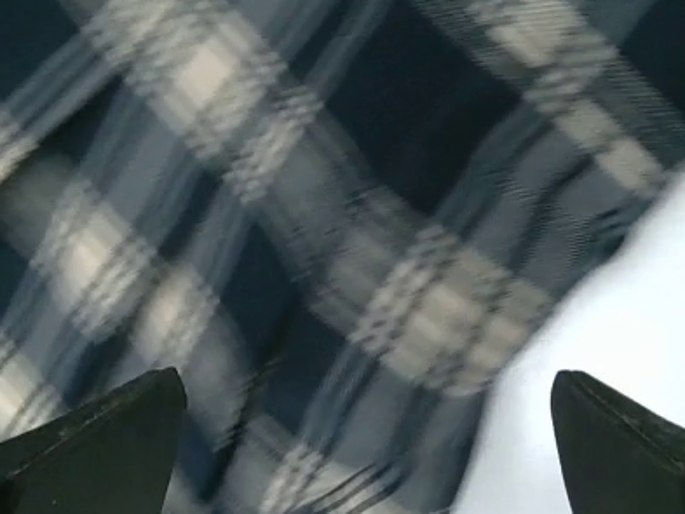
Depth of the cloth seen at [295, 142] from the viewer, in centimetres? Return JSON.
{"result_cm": 21.7}

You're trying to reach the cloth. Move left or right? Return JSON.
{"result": "left"}

